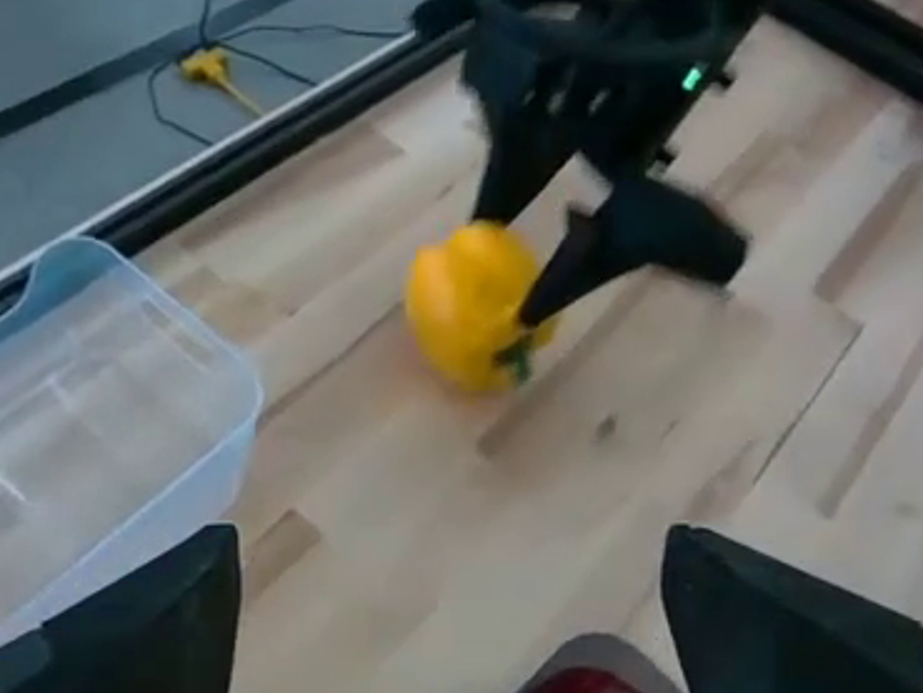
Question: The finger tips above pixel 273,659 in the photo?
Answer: yes

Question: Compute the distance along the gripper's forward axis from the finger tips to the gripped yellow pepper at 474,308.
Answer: 31.4 centimetres

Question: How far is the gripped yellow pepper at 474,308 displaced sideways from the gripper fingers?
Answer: right: 3.6 centimetres

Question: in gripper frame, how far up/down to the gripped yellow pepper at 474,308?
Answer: down: 3.4 centimetres

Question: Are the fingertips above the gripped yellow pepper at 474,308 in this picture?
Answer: no

